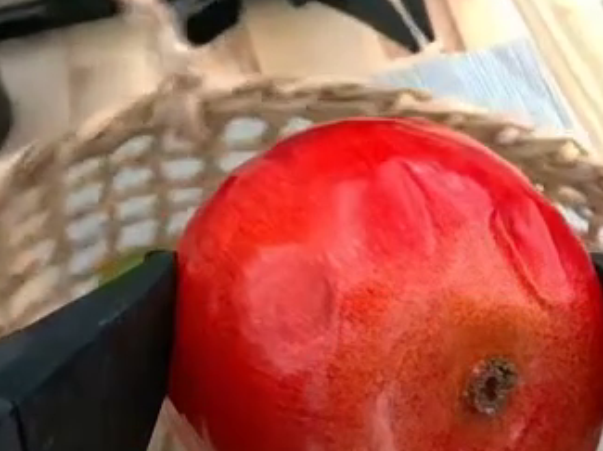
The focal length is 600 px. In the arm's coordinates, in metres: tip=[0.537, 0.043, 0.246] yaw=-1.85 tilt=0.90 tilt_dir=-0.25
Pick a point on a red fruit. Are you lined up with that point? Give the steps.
Red fruit: pixel (390, 307)
Going straight down, the gripper lands at: (390, 273)
Gap right in the picture ≈ -0.001 m
Gap up in the picture ≈ -0.014 m
Picture right, in the arm's axes = (cos(yaw), sin(yaw)) = (cos(-1.85), sin(-1.85)) = (-0.276, -0.961)
Picture up, in the arm's axes = (-sin(yaw), cos(yaw)) = (0.961, -0.276)
Move = gap right × picture right + gap up × picture up = -0.001 × (-0.276, -0.961) + (-0.014) × (0.961, -0.276) = (-0.013, 0.005) m
New position = tip + move = (0.537, 0.043) + (-0.013, 0.005) = (0.524, 0.048) m
Length of the move = √((-0.013)² + 0.005²) = 0.014 m
Lined up (within 0.02 m)? 0.014 < 0.02, so yes
